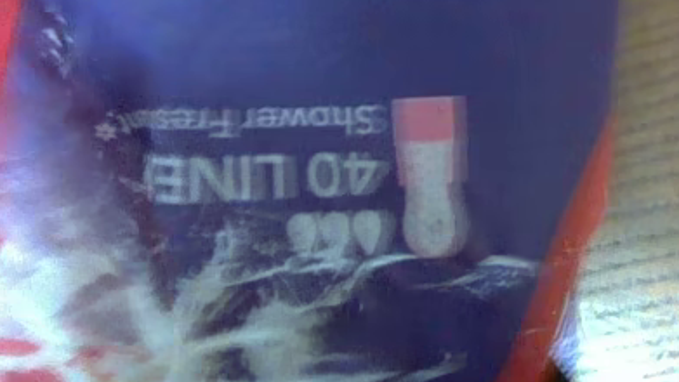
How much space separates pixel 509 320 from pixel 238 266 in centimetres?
3.8

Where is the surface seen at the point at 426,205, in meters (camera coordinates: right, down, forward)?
(0.012, 0.002, 0.079)

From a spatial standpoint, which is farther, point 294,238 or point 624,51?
point 624,51

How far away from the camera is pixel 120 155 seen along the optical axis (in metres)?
0.09

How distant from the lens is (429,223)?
3.09 inches

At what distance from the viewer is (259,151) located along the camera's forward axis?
0.08 metres

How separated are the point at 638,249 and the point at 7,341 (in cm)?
11.2

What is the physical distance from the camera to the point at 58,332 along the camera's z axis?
0.294 ft

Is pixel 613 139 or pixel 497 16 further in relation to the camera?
pixel 613 139

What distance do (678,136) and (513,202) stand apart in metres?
0.05

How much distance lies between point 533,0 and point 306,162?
4.2 cm

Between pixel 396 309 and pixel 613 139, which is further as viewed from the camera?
pixel 613 139

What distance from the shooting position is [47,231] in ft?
0.30

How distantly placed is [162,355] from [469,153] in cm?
5.2

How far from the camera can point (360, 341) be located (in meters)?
0.08

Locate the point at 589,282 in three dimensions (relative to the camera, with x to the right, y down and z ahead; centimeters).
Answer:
(5.2, 1.9, 11.3)

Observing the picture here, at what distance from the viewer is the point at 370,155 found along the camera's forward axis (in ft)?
0.26

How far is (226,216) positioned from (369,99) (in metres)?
0.03

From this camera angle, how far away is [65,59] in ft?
0.30

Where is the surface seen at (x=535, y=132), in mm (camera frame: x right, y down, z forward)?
(30, -9, 83)

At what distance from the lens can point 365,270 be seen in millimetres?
79
